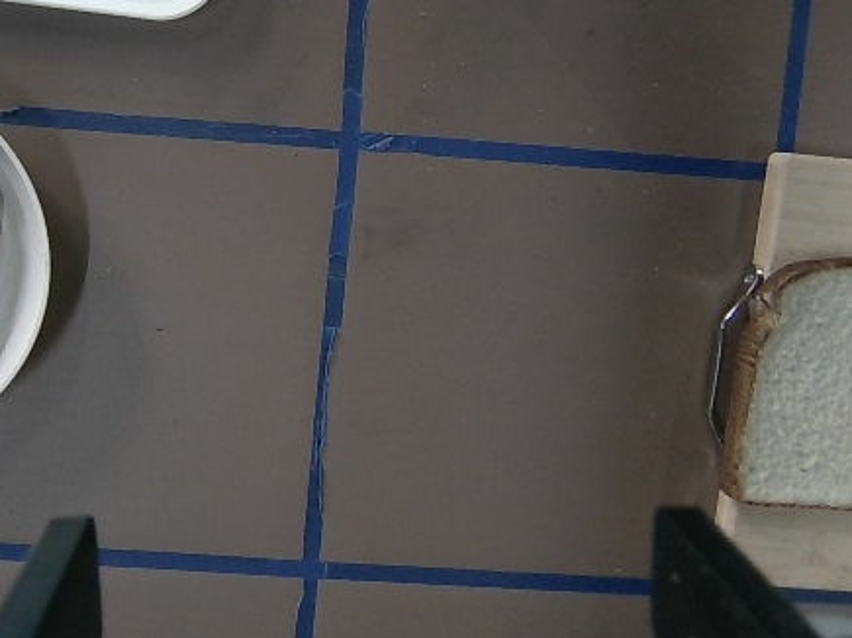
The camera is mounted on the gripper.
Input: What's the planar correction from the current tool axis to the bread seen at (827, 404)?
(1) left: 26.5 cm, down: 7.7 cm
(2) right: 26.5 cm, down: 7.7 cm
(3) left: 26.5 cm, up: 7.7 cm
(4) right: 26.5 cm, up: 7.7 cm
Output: 2
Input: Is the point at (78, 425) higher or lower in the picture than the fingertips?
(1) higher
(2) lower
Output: 1
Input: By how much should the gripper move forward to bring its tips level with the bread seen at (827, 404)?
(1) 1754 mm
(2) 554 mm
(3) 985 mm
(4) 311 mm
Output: 4
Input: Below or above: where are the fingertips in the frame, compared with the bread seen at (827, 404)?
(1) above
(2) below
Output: 2
